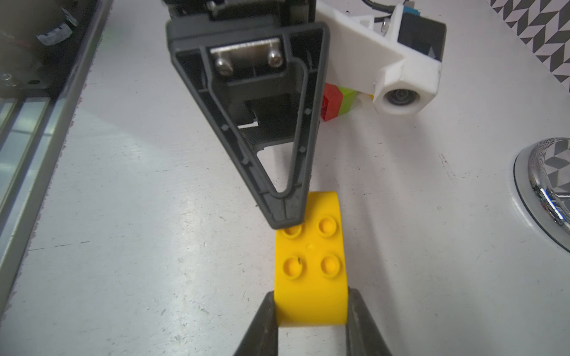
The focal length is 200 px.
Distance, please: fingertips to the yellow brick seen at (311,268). It measures 1.8 cm.
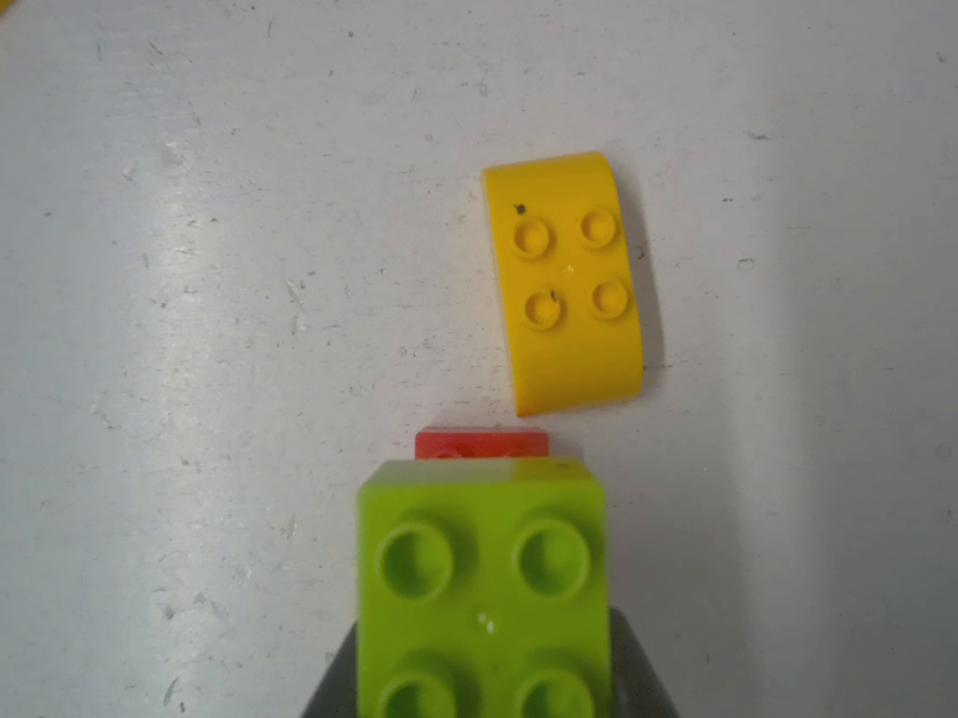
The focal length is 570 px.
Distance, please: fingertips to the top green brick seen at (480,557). It measures 3.1 cm.
